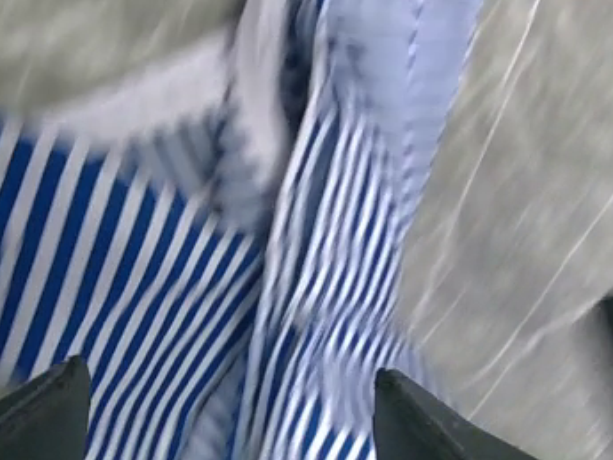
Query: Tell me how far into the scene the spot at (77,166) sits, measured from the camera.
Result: About 7.9in from the camera.
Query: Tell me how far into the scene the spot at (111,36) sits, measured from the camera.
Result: About 8.7in from the camera.
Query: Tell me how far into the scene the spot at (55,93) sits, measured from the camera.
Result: About 8.4in from the camera.
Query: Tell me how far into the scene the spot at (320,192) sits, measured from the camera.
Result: About 9.8in from the camera.
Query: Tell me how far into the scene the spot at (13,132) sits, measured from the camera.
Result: About 7.5in from the camera.
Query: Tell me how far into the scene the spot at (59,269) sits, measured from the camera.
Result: About 8.0in from the camera.
